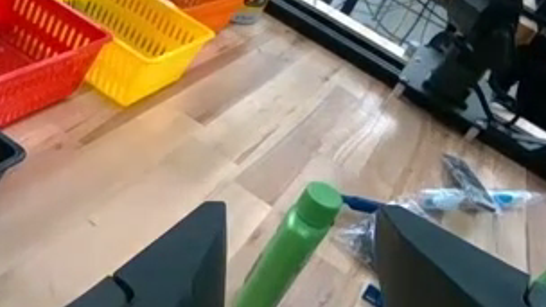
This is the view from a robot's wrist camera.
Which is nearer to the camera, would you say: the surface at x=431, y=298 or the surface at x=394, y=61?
the surface at x=431, y=298

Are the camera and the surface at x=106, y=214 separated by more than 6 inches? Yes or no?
yes

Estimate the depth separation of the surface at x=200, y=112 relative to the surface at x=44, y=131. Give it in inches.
about 4.2 inches

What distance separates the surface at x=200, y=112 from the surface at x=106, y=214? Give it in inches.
about 6.6 inches

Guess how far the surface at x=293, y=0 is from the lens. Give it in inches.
about 32.0 inches

